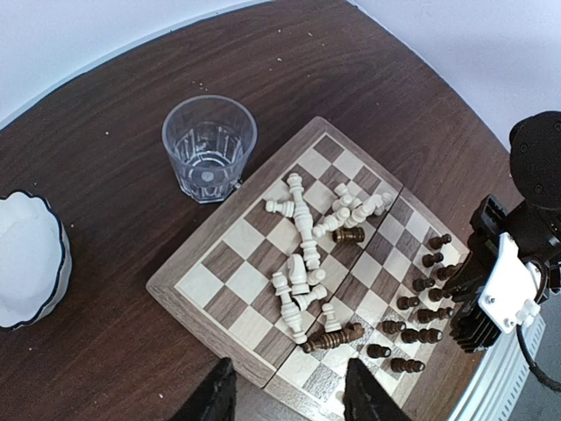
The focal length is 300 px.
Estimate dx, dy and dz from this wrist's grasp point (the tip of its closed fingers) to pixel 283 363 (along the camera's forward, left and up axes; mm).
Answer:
(158, 6, -80)

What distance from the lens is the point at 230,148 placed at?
0.307 metres

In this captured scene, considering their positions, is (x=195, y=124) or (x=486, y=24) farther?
(x=486, y=24)

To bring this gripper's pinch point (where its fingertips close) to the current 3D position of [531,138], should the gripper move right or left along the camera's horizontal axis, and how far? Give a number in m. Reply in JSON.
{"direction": "right", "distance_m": 0.141}

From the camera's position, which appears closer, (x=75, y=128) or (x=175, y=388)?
(x=175, y=388)

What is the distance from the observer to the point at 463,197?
16.62 inches

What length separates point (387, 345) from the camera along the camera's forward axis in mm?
282

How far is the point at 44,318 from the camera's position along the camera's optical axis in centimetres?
22.2

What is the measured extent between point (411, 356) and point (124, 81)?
50.7 centimetres

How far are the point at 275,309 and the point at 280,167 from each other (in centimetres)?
15.1

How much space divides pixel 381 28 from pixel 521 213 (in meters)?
0.561

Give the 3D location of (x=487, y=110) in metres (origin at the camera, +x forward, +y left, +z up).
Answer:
(0.538, -0.453, 0.246)

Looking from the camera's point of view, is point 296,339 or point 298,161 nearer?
point 296,339

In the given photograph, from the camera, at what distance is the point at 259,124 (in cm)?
36.7

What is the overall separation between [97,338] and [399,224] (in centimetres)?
35.4

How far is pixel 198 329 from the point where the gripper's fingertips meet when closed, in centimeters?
17.7

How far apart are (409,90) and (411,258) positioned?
33.6 cm

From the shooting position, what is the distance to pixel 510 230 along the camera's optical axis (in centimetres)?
20.3

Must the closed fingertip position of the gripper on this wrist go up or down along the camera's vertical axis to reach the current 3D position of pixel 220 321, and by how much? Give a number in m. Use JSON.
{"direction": "down", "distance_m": 0.039}

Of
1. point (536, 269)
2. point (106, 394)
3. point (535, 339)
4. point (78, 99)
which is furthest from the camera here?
point (535, 339)

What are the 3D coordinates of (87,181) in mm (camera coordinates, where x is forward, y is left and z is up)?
(284, 231, 43)

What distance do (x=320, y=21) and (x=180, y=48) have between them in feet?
0.948

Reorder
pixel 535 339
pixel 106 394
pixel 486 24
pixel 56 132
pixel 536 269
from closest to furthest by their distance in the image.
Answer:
pixel 536 269
pixel 106 394
pixel 56 132
pixel 535 339
pixel 486 24

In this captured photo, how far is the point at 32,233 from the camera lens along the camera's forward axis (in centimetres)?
23.8

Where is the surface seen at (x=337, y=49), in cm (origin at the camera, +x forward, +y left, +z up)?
(47.3, -9.0, 30.8)

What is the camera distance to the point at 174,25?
40.5 centimetres

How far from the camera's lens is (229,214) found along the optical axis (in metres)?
0.290
